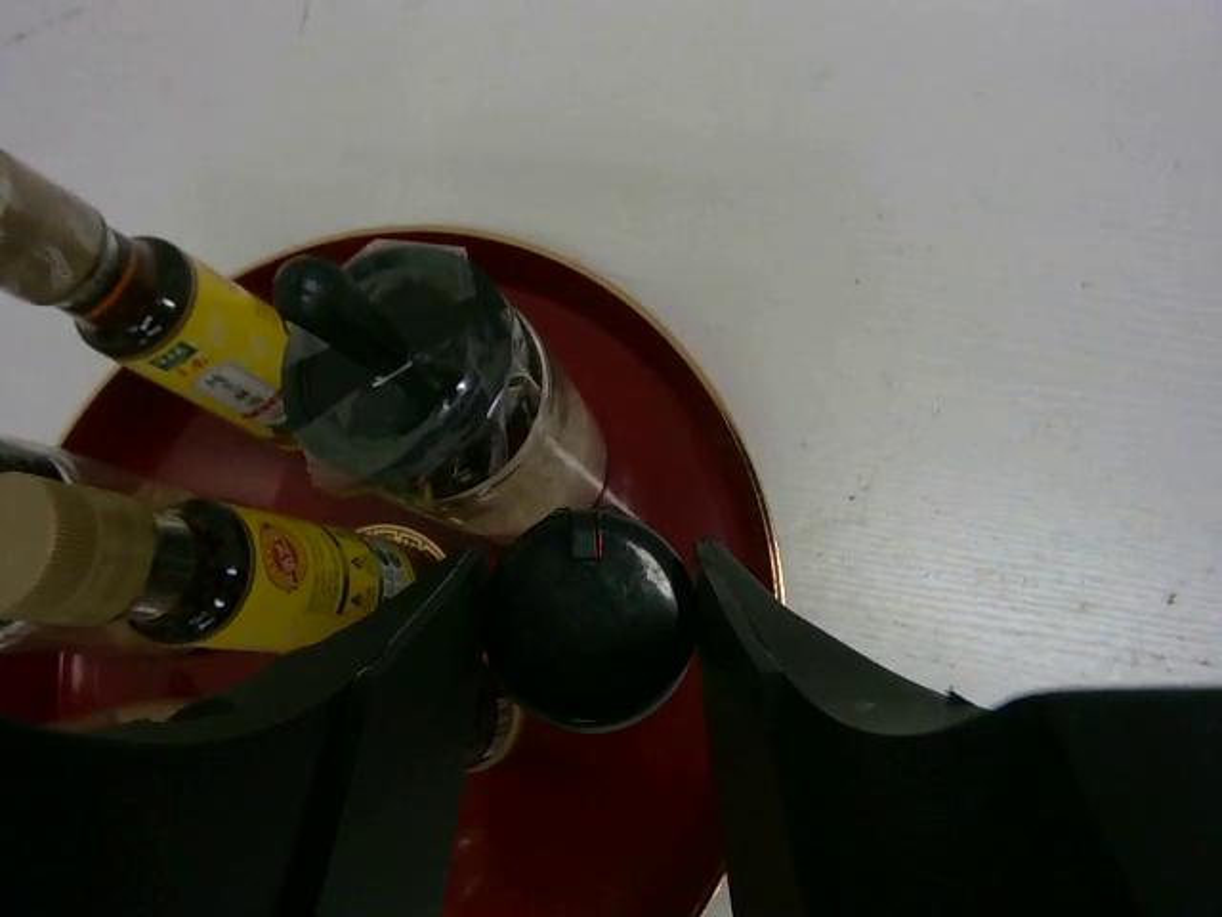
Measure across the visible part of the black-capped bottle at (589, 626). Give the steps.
True size ≈ 4.1 cm
Endpoints: (589, 509), (589, 732)
Size in the image = 732 − 509 = 223 px
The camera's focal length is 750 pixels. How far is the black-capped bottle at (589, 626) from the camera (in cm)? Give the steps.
Distance from the camera = focal length × true size ÷ size in the image = 750 × 4.1 ÷ 223 = 13.8 cm
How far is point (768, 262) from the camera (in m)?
0.292
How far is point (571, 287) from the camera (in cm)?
28.6
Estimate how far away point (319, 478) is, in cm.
17.9
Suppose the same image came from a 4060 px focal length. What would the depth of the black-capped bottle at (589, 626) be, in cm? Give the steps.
Distance from the camera = focal length × true size ÷ size in the image = 4060 × 4.1 ÷ 223 = 74.6 cm
